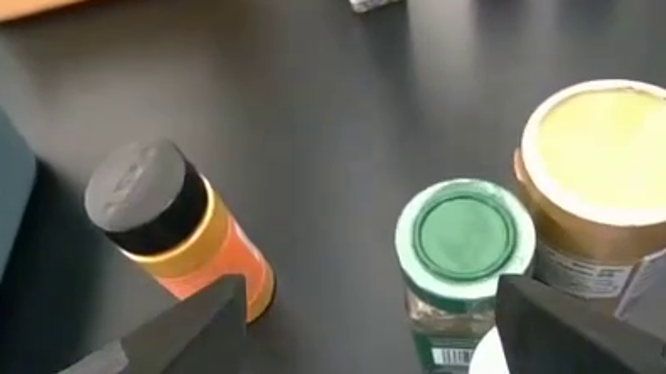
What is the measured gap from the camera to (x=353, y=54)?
0.39m

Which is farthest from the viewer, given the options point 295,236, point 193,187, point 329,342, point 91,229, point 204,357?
point 91,229

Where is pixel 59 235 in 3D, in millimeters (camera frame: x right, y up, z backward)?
(-181, -32, -357)

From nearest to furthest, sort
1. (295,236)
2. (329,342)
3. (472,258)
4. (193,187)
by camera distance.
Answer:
(472,258)
(193,187)
(329,342)
(295,236)

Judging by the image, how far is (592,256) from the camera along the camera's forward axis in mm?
178

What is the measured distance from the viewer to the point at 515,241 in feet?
0.56

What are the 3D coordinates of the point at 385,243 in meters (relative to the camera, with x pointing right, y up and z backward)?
(0.029, -0.031, -0.302)

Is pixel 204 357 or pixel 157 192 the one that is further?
pixel 157 192

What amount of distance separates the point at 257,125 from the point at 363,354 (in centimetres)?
17.4

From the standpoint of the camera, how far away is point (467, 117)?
336mm

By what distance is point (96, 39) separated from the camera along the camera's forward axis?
0.47 metres

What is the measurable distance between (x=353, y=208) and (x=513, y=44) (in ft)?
0.51

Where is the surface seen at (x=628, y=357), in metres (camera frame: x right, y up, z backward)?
(0.038, -0.022, -0.069)

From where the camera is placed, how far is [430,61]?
14.52 inches

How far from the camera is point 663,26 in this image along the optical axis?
13.47 inches

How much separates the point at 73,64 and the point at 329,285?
0.31 meters

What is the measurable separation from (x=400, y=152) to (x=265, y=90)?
0.12 metres

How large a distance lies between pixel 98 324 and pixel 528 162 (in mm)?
257

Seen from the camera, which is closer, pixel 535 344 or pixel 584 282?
pixel 535 344

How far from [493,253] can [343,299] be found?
133mm

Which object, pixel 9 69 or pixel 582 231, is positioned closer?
pixel 582 231

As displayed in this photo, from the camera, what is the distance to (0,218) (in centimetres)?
33.6

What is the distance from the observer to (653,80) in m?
0.32
